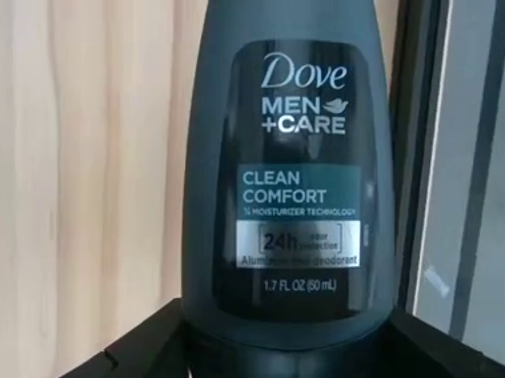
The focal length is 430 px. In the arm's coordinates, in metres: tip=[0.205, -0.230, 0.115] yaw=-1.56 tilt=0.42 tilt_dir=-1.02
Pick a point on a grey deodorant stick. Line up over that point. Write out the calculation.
Grey deodorant stick: pixel (287, 200)
Spot straight below the gripper: (287, 315)
Offset right in the image: about -0.010 m
Offset up in the image: about 0.030 m
Image right, in the arm's axes = (cos(yaw), sin(yaw)) = (cos(-1.56), sin(-1.56)) = (0.011, -1.000)
Image up, in the arm's axes = (-sin(yaw), cos(yaw)) = (1.000, 0.011)
Move = offset right * image right + offset up * image up = -0.010 * (0.011, -1.000) + 0.030 * (1.000, 0.011) = (0.030, 0.010) m
New position = tip + move = (0.205, -0.230) + (0.030, 0.010) = (0.235, -0.220) m
Distance to move = sqrt(0.030^2 + 0.010^2) = 0.032 m
Already lined up (within 0.02 m)? 0.032 >= 0.02, so no
